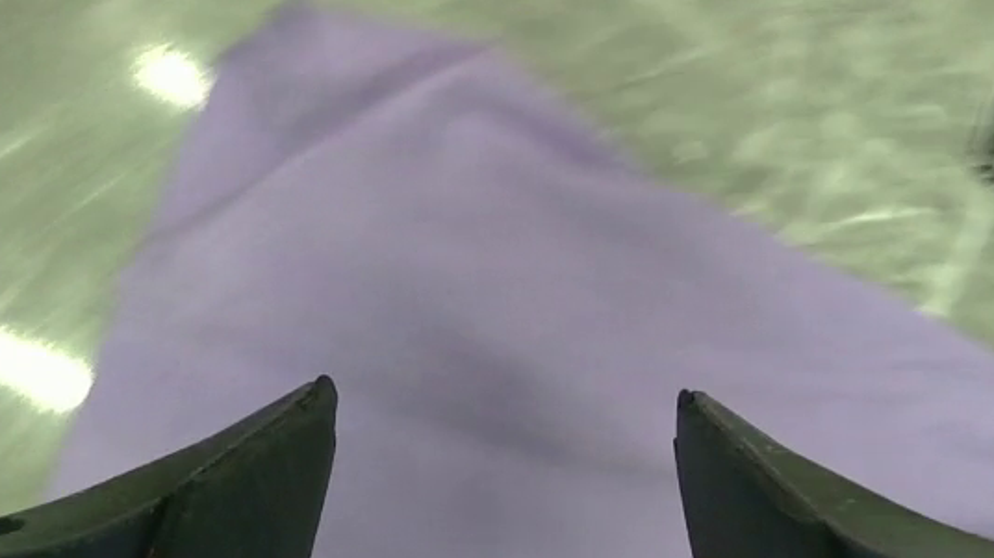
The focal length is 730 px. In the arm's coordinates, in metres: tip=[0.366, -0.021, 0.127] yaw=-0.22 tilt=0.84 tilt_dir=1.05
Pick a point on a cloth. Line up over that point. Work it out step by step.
Cloth: pixel (390, 219)
Where the gripper would land: (414, 336)
Gap right in the picture ≈ -0.009 m
Gap up in the picture ≈ 0.042 m
Picture right, in the arm's axes = (cos(yaw), sin(yaw)) = (cos(-0.22), sin(-0.22)) = (0.976, -0.218)
Picture up, in the arm's axes = (-sin(yaw), cos(yaw)) = (0.218, 0.976)
Move = gap right × picture right + gap up × picture up = -0.009 × (0.976, -0.218) + 0.042 × (0.218, 0.976) = (0.000, 0.043) m
New position = tip + move = (0.366, -0.021) + (0.000, 0.043) = (0.366, 0.022) m
Distance to move = √(0.000² + 0.043²) = 0.043 m
Lined up before the move (within 0.02 m)? 0.043 ≥ 0.02, so no
